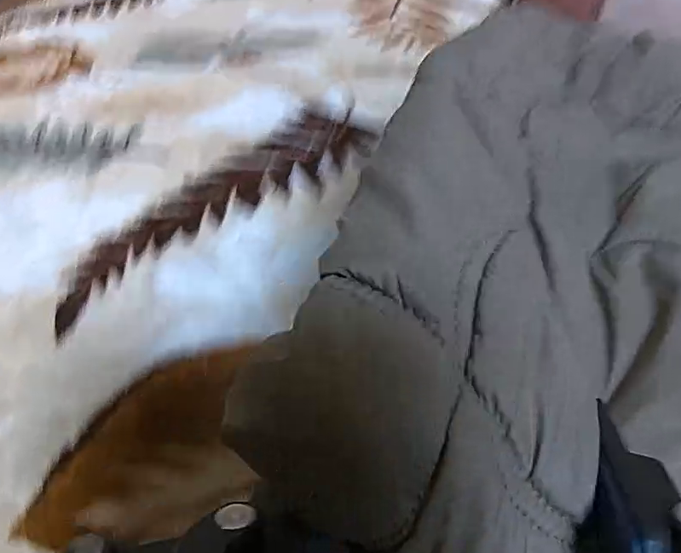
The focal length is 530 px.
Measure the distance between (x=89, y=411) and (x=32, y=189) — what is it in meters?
0.154

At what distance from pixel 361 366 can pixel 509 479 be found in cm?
3.3

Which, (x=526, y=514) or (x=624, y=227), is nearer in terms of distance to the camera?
(x=526, y=514)

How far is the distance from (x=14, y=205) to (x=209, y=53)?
0.196 m

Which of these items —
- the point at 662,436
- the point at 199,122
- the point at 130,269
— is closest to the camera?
the point at 662,436

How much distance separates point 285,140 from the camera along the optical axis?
29.5cm

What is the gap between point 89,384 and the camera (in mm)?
186

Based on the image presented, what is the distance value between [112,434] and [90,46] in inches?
14.10

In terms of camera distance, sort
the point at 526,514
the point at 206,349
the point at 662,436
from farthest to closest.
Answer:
the point at 206,349, the point at 662,436, the point at 526,514

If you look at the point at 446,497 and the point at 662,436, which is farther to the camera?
the point at 662,436

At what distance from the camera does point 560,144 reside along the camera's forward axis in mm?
177

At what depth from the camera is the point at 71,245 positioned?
0.778ft

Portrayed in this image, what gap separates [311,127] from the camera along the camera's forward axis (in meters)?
0.306

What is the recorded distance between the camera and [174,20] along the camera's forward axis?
1.424 ft

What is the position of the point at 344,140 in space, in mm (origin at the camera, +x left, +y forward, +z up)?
(-1, 306, 81)

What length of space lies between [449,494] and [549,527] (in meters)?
0.020

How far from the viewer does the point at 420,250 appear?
0.120 meters

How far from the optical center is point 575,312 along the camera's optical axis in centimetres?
12.9

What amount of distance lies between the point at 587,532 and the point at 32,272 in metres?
0.247

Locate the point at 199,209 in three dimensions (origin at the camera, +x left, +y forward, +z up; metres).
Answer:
(0.072, 0.257, 0.033)

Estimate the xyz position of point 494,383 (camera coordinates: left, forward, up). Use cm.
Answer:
(-2.9, 9.6, -2.1)

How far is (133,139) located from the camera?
29.6 centimetres

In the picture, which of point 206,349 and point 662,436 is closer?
point 662,436
